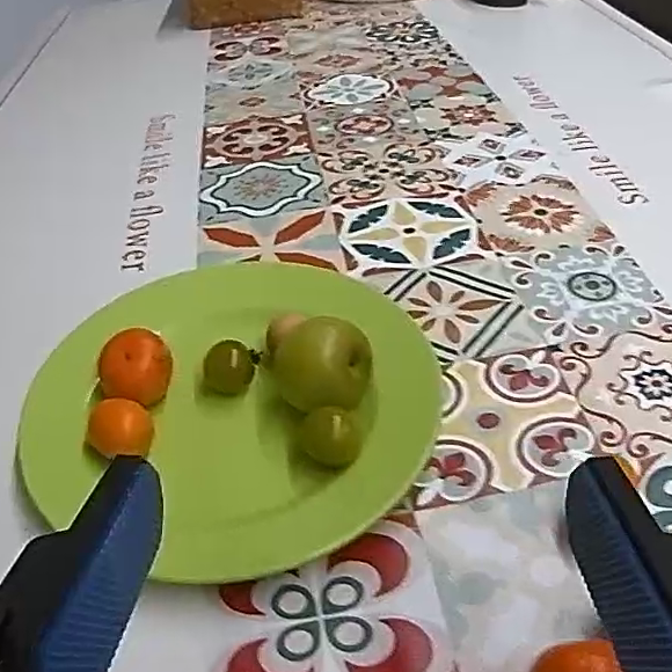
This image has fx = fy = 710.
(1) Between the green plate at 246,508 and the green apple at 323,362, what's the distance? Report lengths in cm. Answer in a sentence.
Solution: That's roughly 7.7 cm.
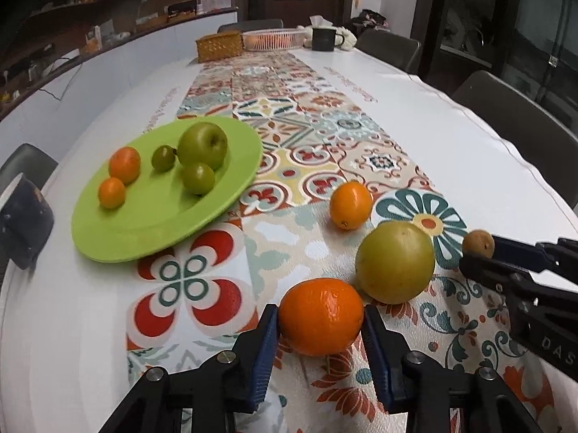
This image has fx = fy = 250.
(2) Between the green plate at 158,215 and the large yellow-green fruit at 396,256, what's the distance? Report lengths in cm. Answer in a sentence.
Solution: That's roughly 19.1 cm.
